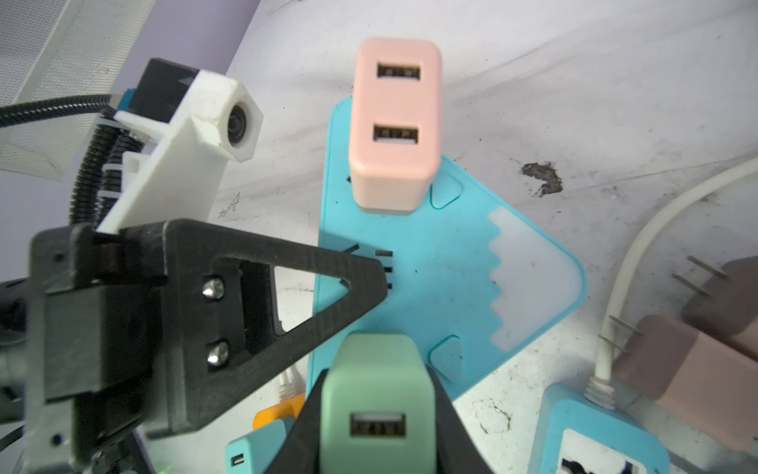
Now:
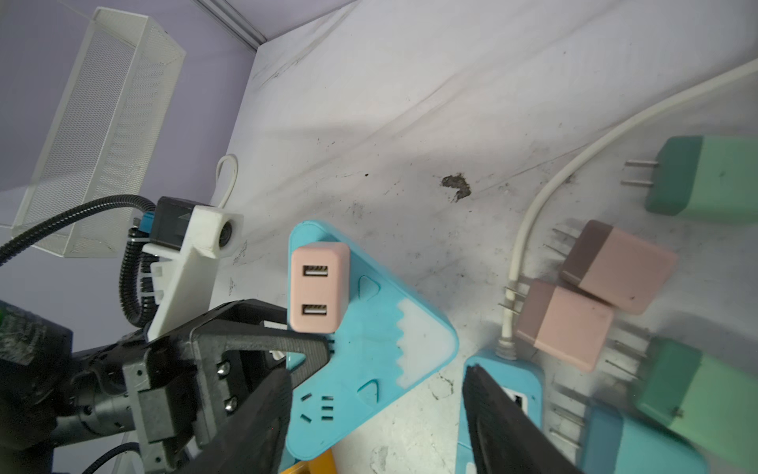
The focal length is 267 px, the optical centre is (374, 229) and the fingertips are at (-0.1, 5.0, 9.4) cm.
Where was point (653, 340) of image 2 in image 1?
out of view
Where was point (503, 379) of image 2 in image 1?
[607, 433]
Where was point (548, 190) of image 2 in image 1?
[680, 204]
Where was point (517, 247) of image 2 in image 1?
[628, 266]
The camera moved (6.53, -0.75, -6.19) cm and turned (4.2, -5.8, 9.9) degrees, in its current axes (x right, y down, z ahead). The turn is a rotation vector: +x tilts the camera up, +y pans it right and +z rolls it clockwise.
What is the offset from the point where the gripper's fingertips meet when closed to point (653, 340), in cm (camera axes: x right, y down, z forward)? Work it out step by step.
Same point in image 1: out of view, so can't triangulate
Estimated depth: about 15.8 cm
Right of the camera: about 16.6 cm
Down from the camera: about 6.2 cm
Offset = (right, down, depth) - fingertips = (16.6, 6.2, 15.8) - (-0.1, 5.0, 9.4) = (16.7, 1.2, 6.4) cm
Between the fingers? no
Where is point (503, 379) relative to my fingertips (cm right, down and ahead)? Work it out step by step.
Same point in image 1: (607, 433)
Lens distortion: small
Without the rotation = (607, 433) rotated by (-4.2, 5.8, -9.9) degrees = (717, 437)
Disparity in x = 717 - 503 = 214 px
Pixels from centre = 717 - 374 = 343 px
Depth = (focal length * move right - pixels from centre * move ahead) / disparity = (267 * 6.53 - 343 * (-6.19)) / 214 = (1743.51 - (-2123.17)) / 214 = 3866.68 / 214 = 18.1 cm
Right of the camera: about 8.7 cm
Down from the camera: about 9.6 cm
Offset = (right, down, depth) - fingertips = (8.7, 9.6, 18.1) - (-0.1, 5.0, 9.4) = (8.8, 4.6, 8.7) cm
Between the fingers? no
